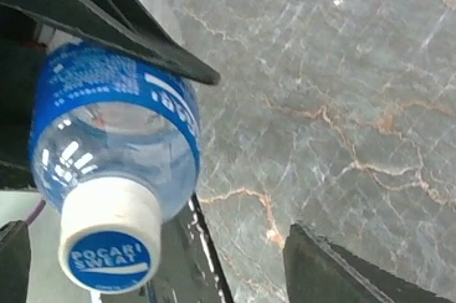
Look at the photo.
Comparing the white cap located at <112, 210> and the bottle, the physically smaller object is the white cap.
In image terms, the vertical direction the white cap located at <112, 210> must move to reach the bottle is up.
